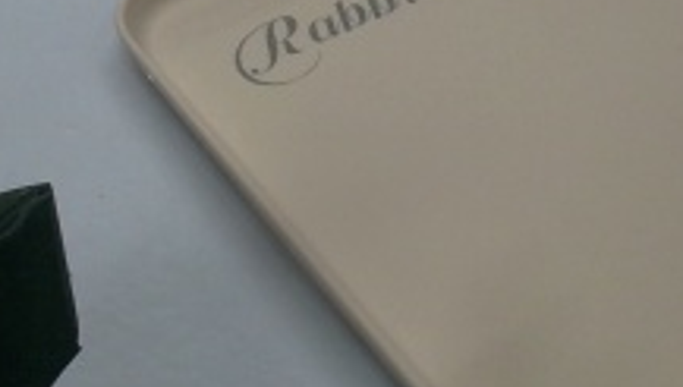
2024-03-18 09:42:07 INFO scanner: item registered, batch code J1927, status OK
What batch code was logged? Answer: The logged batch code was J1927.
Distance of the beige rectangular plastic tray located at <571, 209> relative to the spot at <495, 344>? A rough figure will do. Reply in plain English. Answer: A string stretched from the spot at <495, 344> to the beige rectangular plastic tray located at <571, 209> would measure 5 cm.
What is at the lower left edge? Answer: It is a dark green, almost black object with angular edges, only partly in view.
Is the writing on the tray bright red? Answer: No, it's dark grey.
Say the depth of the spot at <388, 322>. A rough figure will do. Reply in plain English. Answer: From the lens, the spot at <388, 322> is about 17 cm away.
Find the depth of the spot at <357, 127>. A rough figure will do. Reply in plain English. Answer: The distance between the lens and the spot at <357, 127> is 22 cm.
What's the camera depth reading for the spot at <294, 278>? A rough figure will do. Reply in plain English. Answer: The picture puts the spot at <294, 278> at a depth of 18 cm.
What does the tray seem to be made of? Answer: The tray seems to be made of smooth plastic.
